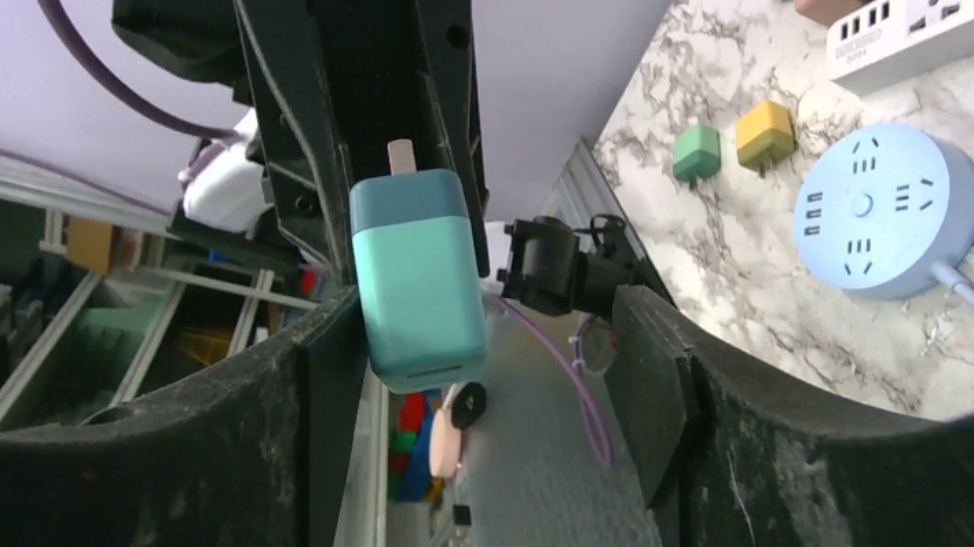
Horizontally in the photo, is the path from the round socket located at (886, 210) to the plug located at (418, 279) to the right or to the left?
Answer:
left
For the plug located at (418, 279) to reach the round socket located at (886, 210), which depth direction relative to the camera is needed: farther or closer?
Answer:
farther
